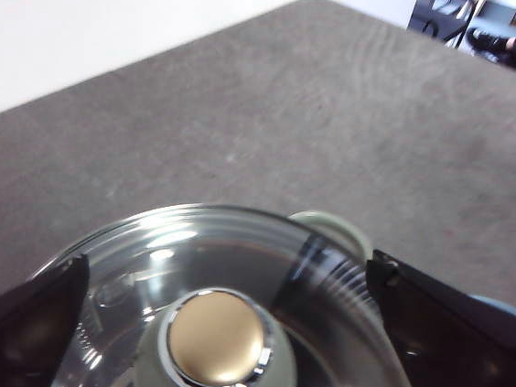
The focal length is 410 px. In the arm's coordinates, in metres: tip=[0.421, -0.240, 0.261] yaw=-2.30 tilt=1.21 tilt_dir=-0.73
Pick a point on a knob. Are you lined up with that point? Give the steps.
Knob: pixel (215, 338)
Where the gripper would land if it went straight down: (227, 352)
Error right in the picture ≈ -0.005 m
Error up in the picture ≈ 0.005 m
Picture right, in the arm's axes = (cos(yaw), sin(yaw)) = (cos(-2.30), sin(-2.30)) = (-0.666, -0.746)
Picture up, in the arm's axes = (-sin(yaw), cos(yaw)) = (0.746, -0.666)
Move = error right × picture right + error up × picture up = -0.005 × (-0.666, -0.746) + 0.005 × (0.746, -0.666) = (0.007, 0.000) m
Target = tip + move = (0.421, -0.240) + (0.007, 0.000) = (0.428, -0.240) m
Distance to move = √(0.007² + 0.000²) = 0.007 m
Lined up (within 0.02 m)? 0.007 < 0.02, so yes
